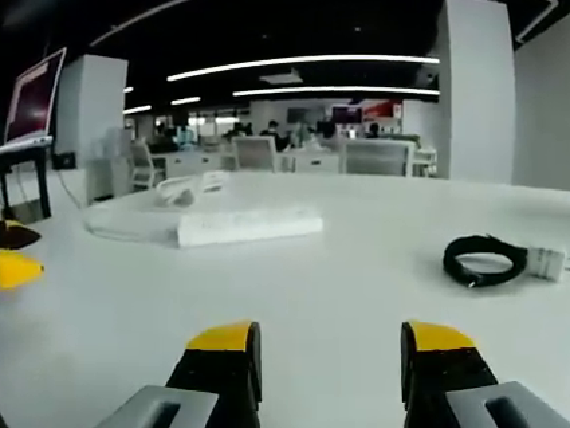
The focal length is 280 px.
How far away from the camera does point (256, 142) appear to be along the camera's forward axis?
2.651m

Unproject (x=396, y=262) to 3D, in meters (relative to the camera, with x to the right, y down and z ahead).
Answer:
(0.142, 0.064, 0.343)

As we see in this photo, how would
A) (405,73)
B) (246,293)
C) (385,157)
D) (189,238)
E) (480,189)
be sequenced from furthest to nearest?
(405,73) → (385,157) → (480,189) → (189,238) → (246,293)

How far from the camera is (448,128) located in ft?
7.702

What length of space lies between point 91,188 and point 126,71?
2172 millimetres

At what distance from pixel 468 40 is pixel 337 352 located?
3148 mm

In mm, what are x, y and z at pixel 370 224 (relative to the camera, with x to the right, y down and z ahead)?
(157, 20, 507)

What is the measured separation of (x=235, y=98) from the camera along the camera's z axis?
5015mm

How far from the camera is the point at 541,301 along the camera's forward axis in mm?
194

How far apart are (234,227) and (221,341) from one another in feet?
1.160

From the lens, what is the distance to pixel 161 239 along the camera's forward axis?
17.73 inches

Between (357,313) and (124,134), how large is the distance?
449.1cm

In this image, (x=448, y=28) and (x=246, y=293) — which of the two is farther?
(x=448, y=28)

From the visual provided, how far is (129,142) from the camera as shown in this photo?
3700 mm

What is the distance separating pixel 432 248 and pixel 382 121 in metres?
4.872

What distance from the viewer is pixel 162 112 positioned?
526.7cm

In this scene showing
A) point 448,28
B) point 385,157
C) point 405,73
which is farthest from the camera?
point 405,73

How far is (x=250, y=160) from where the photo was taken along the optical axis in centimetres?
273.7

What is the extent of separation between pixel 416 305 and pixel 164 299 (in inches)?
9.89

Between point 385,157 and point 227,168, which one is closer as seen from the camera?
point 385,157

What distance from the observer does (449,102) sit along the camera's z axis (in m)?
2.270

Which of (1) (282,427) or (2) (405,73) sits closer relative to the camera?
(1) (282,427)

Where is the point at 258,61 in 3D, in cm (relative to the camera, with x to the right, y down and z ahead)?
(-57.1, -272.8, 460.2)
